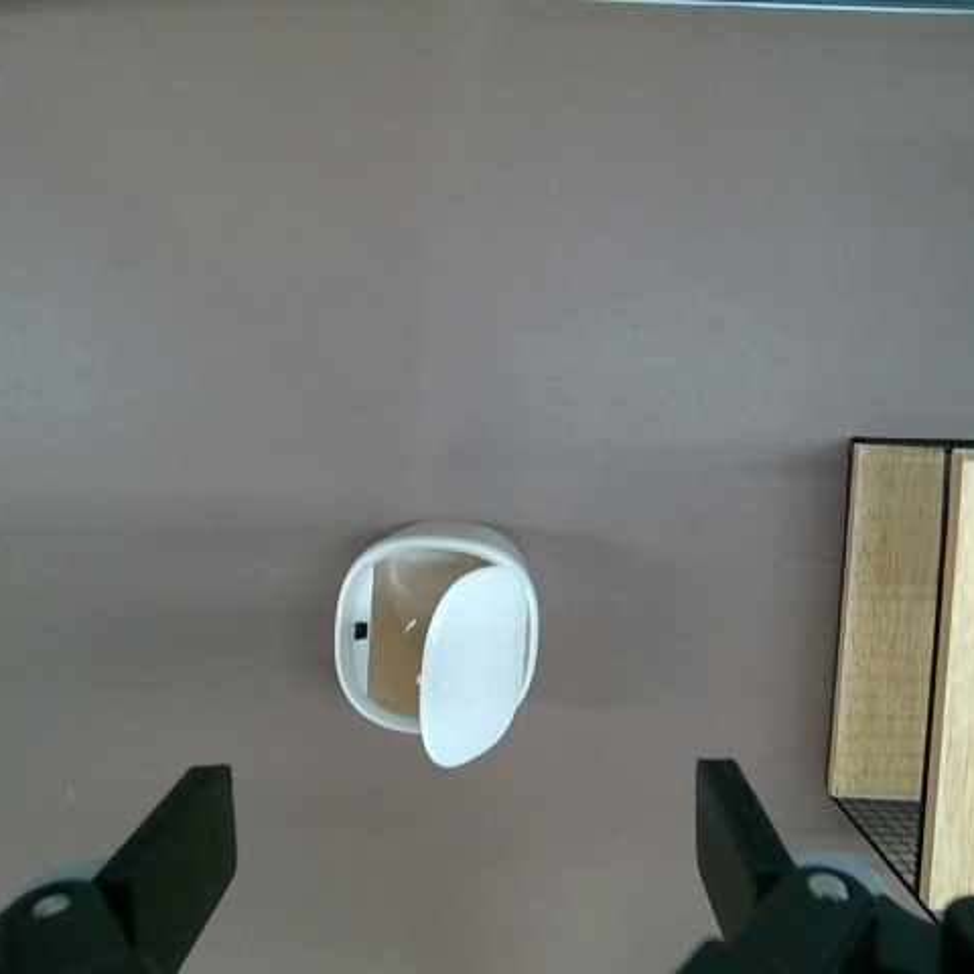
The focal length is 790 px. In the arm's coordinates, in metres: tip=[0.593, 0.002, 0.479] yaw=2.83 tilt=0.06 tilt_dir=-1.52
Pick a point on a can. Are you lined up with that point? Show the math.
Can: pixel (376, 644)
Going straight down, the gripper lands at: (528, 512)
Gap right in the picture ~ -0.098 m
Gap up in the picture ~ -0.071 m
Picture right, in the arm's axes = (cos(yaw), sin(yaw)) = (cos(2.83), sin(2.83)) = (-0.952, 0.307)
Picture up, in the arm's axes = (-sin(yaw), cos(yaw)) = (-0.307, -0.952)
Move = gap right * picture right + gap up * picture up = -0.098 * (-0.952, 0.307) + (-0.071) * (-0.307, -0.952) = (0.115, 0.038) m
Target = tip + move = (0.593, 0.002) + (0.115, 0.038) = (0.708, 0.040) m
Distance to move = sqrt(0.115**2 + 0.038**2) = 0.121 m
Lined up (within 0.02 m)? 0.121 >= 0.02, so no
